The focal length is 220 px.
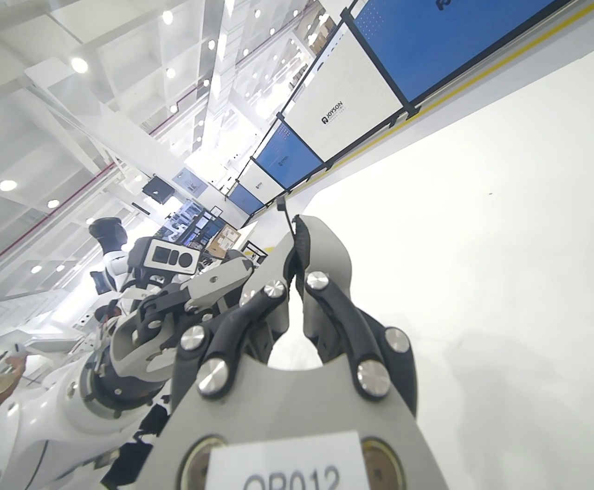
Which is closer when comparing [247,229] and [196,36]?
[247,229]

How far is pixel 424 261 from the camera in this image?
0.257 m

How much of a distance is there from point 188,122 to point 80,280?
545.8 cm

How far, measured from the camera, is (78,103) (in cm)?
396.3

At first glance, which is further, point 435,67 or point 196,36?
point 196,36

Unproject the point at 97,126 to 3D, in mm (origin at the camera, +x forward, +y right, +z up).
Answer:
(4262, -4215, 2229)

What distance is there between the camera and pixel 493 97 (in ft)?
4.471

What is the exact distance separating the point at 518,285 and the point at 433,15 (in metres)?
2.388

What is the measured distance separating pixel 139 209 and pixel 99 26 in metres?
3.650

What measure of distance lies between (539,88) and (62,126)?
7230 mm

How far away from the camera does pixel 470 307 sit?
0.626 ft

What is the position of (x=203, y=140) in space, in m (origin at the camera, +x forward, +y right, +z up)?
(6.468, -3.028, 2.922)

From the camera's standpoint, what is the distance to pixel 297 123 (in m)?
2.932

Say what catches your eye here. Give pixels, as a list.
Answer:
- thin black zip tie (288, 217)

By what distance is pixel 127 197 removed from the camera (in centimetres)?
573.5

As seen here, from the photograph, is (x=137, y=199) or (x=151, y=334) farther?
(x=137, y=199)

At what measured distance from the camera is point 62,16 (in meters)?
3.404

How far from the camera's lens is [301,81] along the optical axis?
2.478 meters
